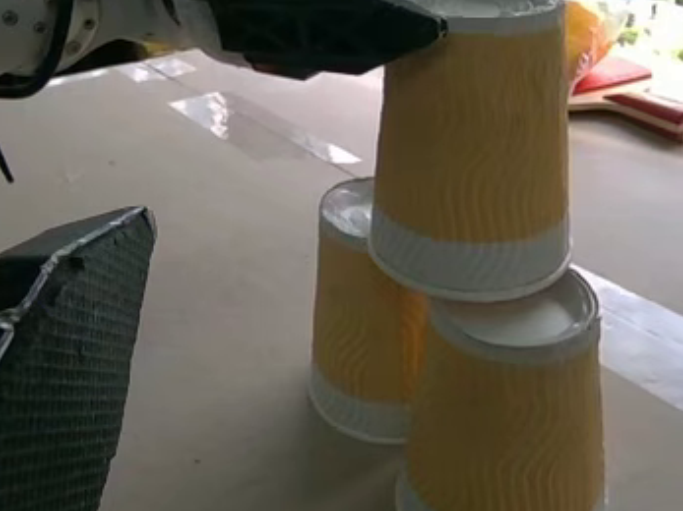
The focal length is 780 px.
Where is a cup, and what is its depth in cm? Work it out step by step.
Location: (500, 482)
Endpoints: (413, 433), (602, 426)
Span in pixels = sqrt((602 - 413)^2 + (433 - 426)^2) = 189 px
True span ≈ 5.9 cm
Distance = focal length * true span / span in pixels = 780 * 5.9 / 189 = 24.3 cm
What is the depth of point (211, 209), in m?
0.47
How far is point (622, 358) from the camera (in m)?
0.33
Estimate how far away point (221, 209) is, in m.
0.47
